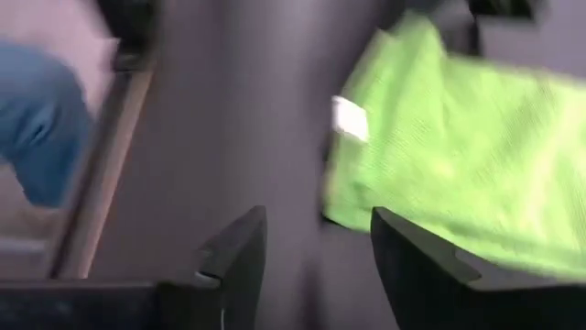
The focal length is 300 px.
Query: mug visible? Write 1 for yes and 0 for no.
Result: 0
Query: Can you see the towel? Write 1 for yes and 0 for no.
Result: 1
